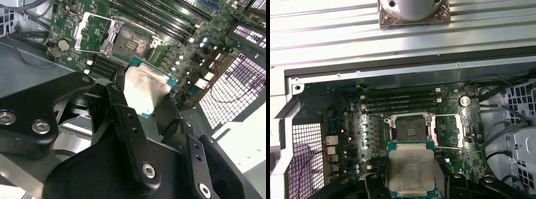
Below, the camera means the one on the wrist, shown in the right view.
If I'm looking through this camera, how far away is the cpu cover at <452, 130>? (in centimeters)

32.9 cm.

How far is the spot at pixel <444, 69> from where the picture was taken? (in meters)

0.189 m.

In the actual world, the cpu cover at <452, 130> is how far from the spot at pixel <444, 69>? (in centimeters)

17.8 cm.

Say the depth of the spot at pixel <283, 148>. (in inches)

7.9 in.

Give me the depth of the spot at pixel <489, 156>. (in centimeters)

32.8 cm.

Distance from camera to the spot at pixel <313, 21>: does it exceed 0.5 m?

No.

